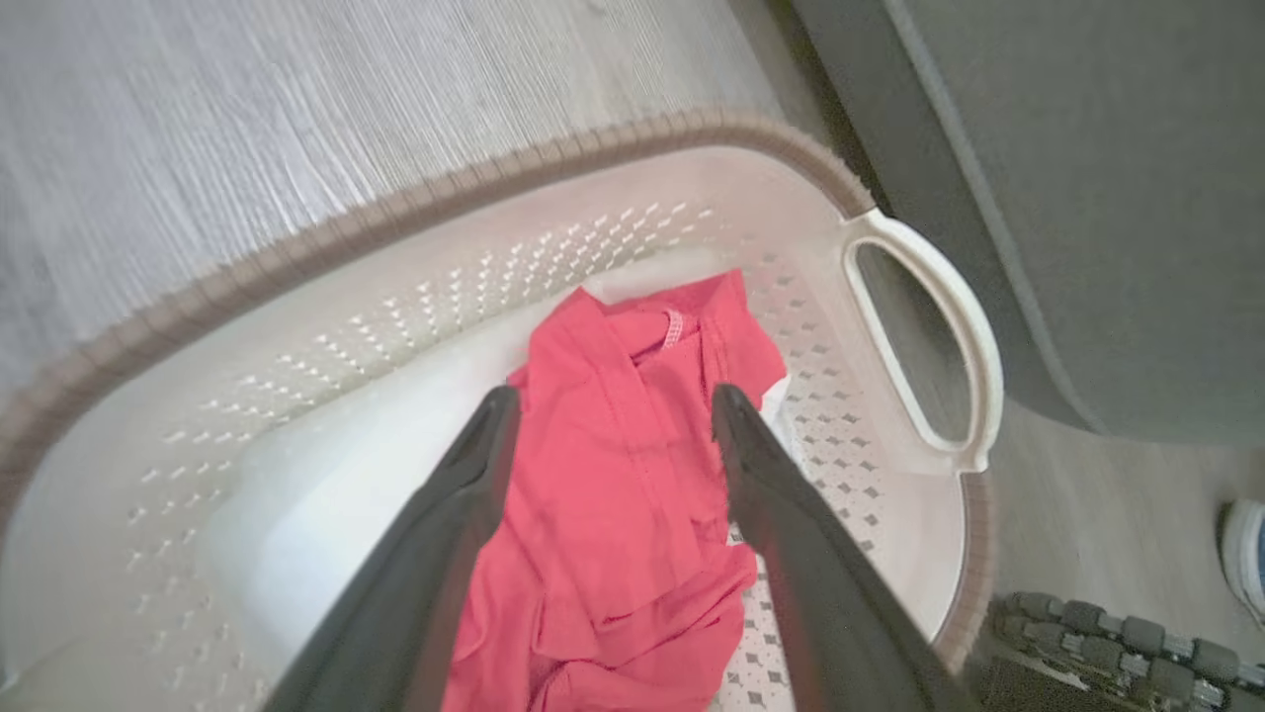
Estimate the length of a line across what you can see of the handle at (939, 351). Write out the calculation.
Physical size ≈ 10.4 cm
Opposite edges: (874, 209), (987, 454)
Apparent size = √((987 − 874)² + (454 − 209)²) = 270 px
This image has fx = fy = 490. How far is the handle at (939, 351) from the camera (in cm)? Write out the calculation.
Distance from the camera = focal length × physical size ÷ apparent size = 490 × 10.4 ÷ 270 = 18.9 cm
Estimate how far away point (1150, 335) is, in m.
0.232
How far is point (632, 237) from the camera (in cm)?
21.7
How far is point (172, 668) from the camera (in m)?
0.141
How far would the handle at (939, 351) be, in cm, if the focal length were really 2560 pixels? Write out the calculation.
Distance from the camera = focal length × physical size ÷ apparent size = 2560 × 10.4 ÷ 270 = 98.6 cm
